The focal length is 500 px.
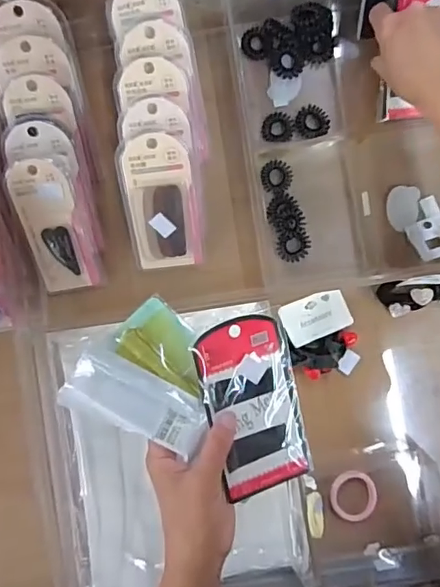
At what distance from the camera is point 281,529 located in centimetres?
53.1

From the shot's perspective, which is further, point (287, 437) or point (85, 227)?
point (85, 227)

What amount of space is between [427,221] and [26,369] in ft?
1.392

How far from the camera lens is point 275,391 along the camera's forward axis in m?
0.415

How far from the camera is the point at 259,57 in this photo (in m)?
0.500

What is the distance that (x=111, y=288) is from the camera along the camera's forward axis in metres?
0.537

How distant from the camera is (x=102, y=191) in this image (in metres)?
0.518

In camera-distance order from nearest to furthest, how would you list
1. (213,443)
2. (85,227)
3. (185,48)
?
(213,443) < (185,48) < (85,227)

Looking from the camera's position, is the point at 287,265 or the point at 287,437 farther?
the point at 287,265

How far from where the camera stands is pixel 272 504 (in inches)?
21.10

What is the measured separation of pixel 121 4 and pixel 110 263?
251 millimetres

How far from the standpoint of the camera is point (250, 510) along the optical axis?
1.762 ft

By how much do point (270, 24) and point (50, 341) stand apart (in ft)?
1.290

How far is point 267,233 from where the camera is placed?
51.2 centimetres

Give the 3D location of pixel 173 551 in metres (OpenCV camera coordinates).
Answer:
(-0.033, 0.183, 0.379)

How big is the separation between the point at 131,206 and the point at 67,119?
100 millimetres

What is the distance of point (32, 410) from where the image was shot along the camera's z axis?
1.611 ft

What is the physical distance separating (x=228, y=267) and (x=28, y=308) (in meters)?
0.204

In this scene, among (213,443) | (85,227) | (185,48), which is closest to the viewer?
(213,443)

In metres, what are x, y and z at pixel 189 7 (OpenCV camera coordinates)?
(-0.032, -0.299, 0.501)

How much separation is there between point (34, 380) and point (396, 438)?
36.9 centimetres

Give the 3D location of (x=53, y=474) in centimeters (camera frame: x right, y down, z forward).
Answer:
(-16.3, 17.6, 51.3)

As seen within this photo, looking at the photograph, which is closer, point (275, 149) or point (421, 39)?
point (421, 39)
